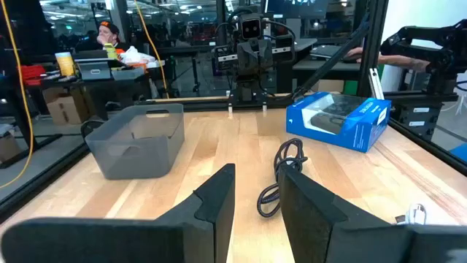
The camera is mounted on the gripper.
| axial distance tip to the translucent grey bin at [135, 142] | 267 mm. |
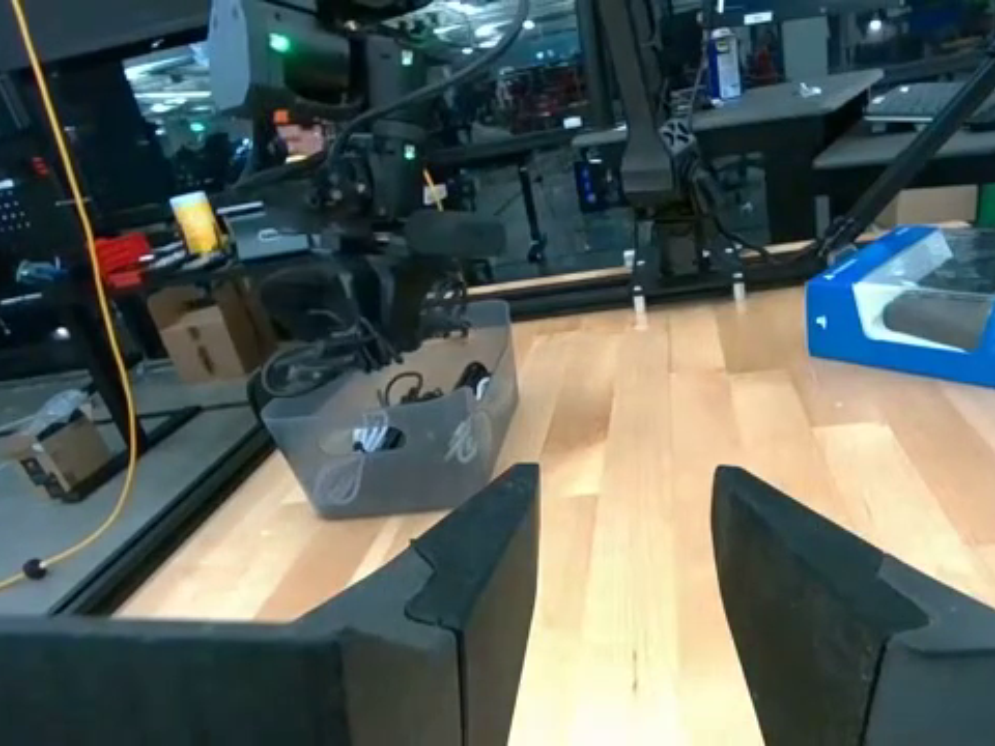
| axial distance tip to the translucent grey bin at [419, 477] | 288 mm. |
